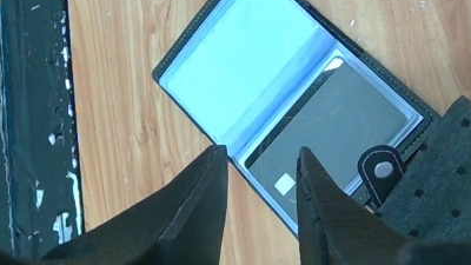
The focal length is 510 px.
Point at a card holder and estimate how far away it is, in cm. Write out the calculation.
Pixel: (280, 88)
Opposite edges: (234, 163), (344, 35)
Size in pixels = √((344 - 234)² + (163 - 35)²) = 169 px
Real size ≈ 9.9 cm
Depth = focal length · real size / size in pixels = 510 · 9.9 / 169 = 29.9 cm
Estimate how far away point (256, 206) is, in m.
0.305
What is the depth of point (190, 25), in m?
0.329
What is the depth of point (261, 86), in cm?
30.1
